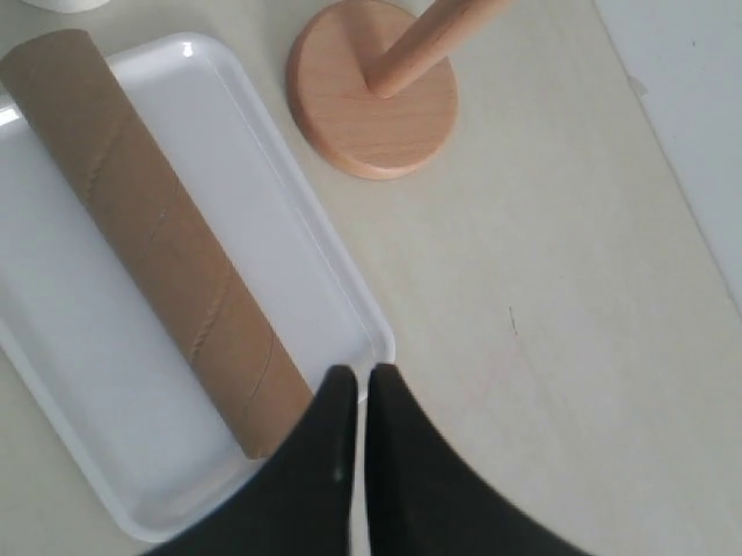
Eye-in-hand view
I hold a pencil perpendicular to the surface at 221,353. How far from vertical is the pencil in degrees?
22
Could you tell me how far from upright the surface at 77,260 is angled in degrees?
89
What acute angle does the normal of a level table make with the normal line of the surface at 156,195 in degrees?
2
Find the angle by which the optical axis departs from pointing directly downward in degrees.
25
